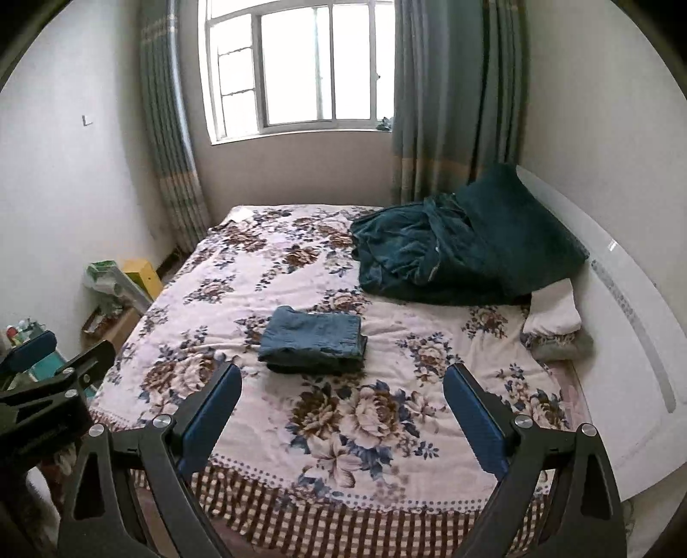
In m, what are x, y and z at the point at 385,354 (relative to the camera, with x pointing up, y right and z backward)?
(-0.204, 0.146, -0.822)

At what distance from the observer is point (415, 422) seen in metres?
0.642

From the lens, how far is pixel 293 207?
1.654 meters

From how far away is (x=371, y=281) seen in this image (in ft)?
3.384

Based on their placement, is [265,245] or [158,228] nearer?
[265,245]

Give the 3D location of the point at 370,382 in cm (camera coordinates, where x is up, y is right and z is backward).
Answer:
(-27.3, 9.0, -74.5)

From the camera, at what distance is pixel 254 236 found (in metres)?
1.394

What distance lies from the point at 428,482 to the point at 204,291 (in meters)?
1.103

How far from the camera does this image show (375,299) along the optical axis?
100.3 cm

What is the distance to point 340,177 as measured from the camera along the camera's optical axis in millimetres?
1719

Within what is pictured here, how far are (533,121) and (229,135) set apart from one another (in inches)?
88.18

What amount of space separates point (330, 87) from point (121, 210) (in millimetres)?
1756

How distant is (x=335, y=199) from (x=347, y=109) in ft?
2.270

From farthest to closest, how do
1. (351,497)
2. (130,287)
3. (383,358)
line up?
(130,287), (383,358), (351,497)

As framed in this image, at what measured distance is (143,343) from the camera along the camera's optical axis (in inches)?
32.93

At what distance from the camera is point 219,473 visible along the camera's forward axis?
508 mm

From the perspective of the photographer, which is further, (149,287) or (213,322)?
(149,287)

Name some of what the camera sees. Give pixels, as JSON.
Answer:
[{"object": "white headboard", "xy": [627, 326]}]
